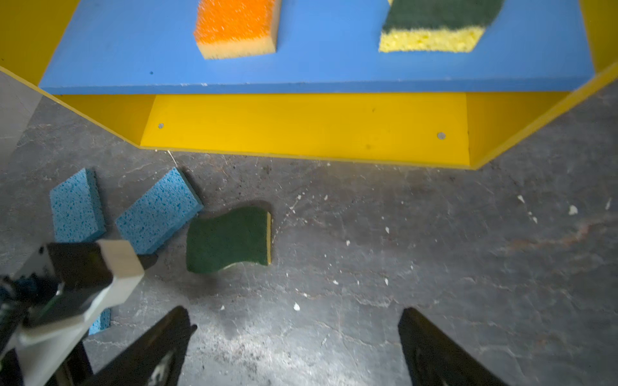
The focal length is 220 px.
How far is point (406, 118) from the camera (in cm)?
28.9
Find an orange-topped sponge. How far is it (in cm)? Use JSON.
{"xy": [237, 26], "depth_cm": 18.0}
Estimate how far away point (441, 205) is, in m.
0.265
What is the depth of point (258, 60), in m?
0.190
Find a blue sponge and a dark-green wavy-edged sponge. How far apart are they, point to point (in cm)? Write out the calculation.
Blue sponge: pixel (168, 205), depth ≈ 31.6 cm
Dark-green wavy-edged sponge: pixel (228, 239), depth ≈ 27.8 cm
Difference across the image ≈ 10.7 cm
Depth difference = 31.6 - 27.8 = 3.8 cm
Distance = √(difference across the image² + depth difference²) = √(10.7² + 3.8²) = 11.4 cm
